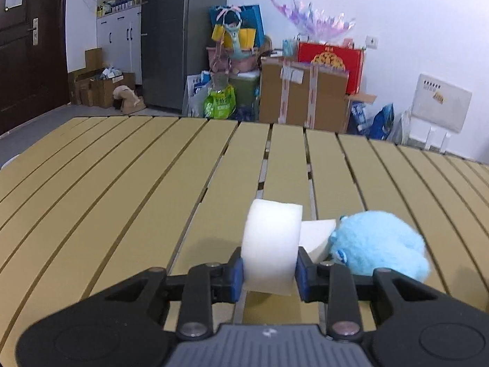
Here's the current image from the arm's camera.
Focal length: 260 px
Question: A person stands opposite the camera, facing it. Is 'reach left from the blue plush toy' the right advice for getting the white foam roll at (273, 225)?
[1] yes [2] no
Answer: 2

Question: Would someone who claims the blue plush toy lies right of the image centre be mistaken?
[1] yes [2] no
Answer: 2

